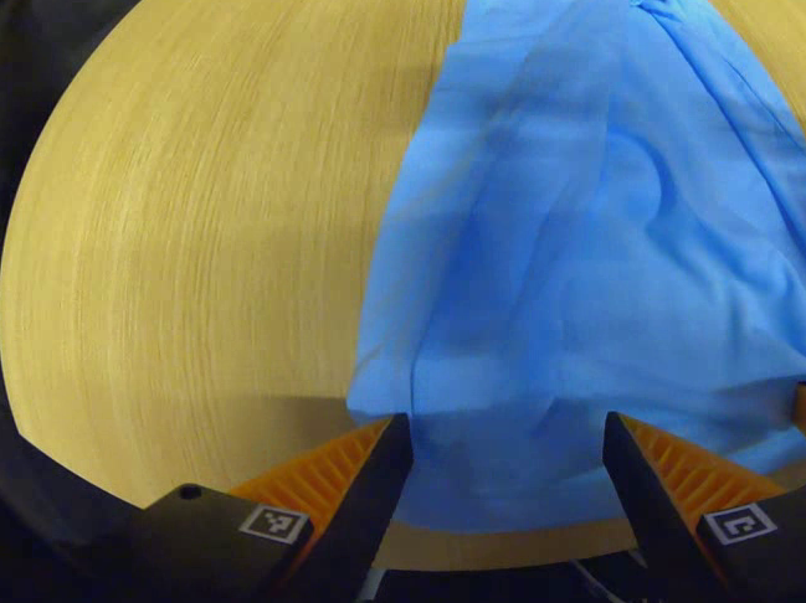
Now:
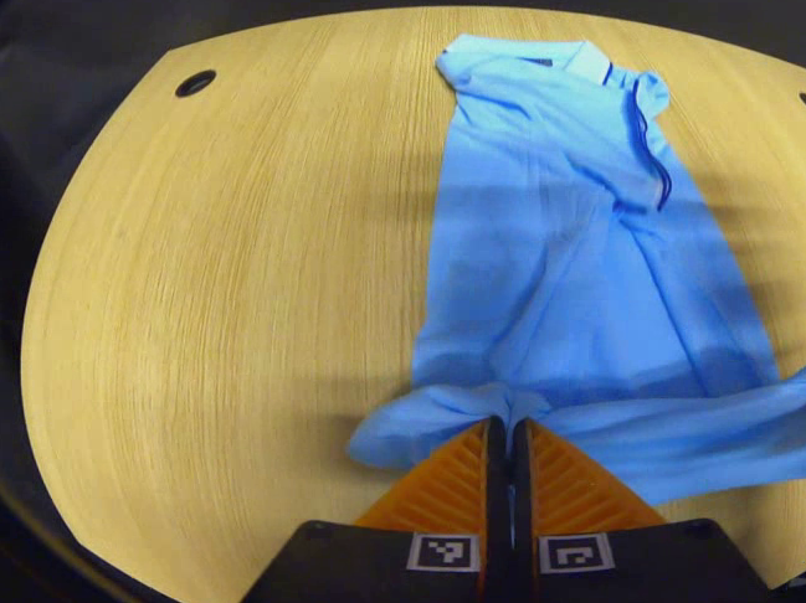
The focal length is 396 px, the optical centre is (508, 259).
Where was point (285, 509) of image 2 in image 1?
[273, 231]
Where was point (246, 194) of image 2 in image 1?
[292, 0]
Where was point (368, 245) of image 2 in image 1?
[409, 12]
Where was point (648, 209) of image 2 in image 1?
out of view
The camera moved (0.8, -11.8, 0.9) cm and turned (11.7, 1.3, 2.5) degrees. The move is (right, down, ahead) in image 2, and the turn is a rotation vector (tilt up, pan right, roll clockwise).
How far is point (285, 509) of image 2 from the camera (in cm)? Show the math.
In image 1: (273, 231)
Lens distortion: too large to triangulate
Estimated depth ≈ 13.3 cm
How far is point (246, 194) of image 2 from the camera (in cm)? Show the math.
In image 1: (292, 0)
Lens distortion: too large to triangulate
Estimated depth ≈ 23.4 cm
